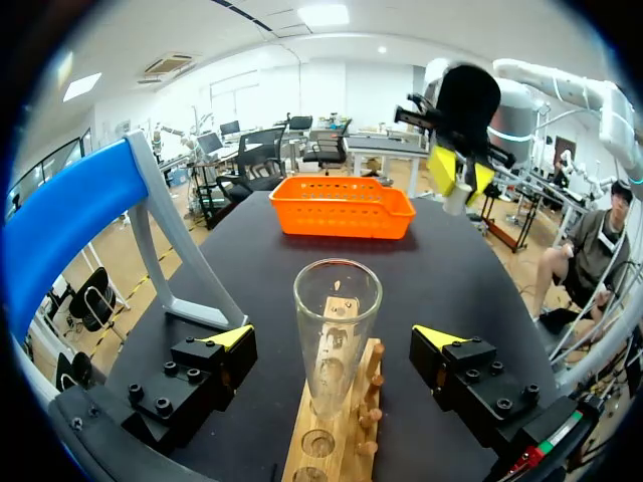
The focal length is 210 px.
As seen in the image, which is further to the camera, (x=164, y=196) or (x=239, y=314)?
(x=239, y=314)

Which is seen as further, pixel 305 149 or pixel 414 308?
pixel 305 149

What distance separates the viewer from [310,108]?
4170 mm

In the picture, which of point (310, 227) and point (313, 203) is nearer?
point (313, 203)

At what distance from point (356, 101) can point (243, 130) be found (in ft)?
9.63

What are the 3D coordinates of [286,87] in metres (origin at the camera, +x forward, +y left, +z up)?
(3.884, 1.054, 3.875)

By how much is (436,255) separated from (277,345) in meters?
0.34

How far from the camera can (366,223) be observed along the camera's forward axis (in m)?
0.41

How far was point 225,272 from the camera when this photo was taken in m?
0.37

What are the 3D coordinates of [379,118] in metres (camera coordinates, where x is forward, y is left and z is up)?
(4.180, -1.111, 3.071)

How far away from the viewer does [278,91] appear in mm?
3955

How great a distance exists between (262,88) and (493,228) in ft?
18.14

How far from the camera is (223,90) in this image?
13.064 ft

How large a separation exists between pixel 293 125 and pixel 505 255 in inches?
106.72

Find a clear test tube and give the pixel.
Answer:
(337, 342)

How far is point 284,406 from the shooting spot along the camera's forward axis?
18.8cm

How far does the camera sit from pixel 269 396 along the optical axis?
19.7cm

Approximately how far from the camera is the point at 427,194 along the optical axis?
7.616 feet
